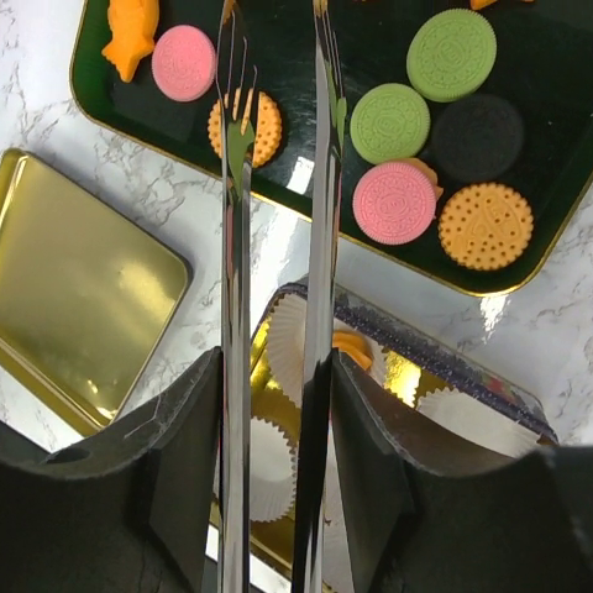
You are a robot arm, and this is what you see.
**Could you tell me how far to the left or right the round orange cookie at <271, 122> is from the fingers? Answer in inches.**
left by 0.1

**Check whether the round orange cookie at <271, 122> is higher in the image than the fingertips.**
yes

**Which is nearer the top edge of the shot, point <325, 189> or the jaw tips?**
point <325, 189>

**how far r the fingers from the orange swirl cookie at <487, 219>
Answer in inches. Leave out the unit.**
6.7

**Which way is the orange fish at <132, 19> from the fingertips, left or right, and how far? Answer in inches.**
left by 3.5

